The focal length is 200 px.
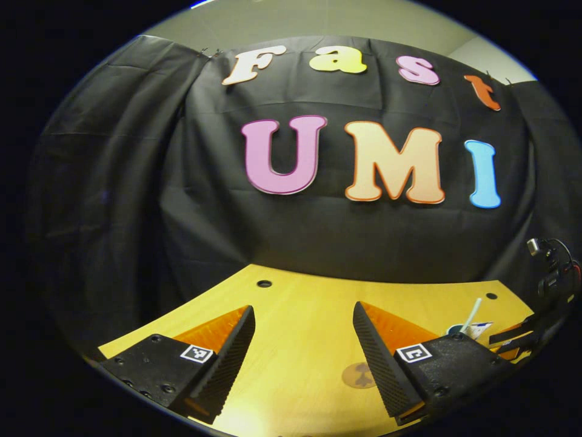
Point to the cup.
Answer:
(458,329)

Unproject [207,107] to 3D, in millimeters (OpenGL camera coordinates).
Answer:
(-391, 570, -685)

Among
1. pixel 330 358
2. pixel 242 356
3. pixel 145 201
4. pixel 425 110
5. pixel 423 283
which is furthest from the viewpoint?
pixel 145 201

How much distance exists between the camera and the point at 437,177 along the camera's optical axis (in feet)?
1.640

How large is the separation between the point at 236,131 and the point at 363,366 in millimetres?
899

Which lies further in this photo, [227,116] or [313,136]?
[227,116]

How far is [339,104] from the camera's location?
1.826 ft

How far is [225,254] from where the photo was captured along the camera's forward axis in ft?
2.442

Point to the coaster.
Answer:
(358, 375)

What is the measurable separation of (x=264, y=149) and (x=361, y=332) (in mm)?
668

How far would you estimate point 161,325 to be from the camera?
33.5cm

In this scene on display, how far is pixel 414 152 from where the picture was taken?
0.511m

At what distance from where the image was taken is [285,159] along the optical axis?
0.635 meters

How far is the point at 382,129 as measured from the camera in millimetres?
531

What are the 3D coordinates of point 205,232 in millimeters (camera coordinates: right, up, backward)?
(-357, -64, -750)

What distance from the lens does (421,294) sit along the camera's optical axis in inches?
19.93

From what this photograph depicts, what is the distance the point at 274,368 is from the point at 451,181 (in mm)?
779

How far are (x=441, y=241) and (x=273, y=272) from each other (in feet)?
2.124

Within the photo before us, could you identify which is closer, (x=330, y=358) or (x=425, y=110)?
(x=330, y=358)
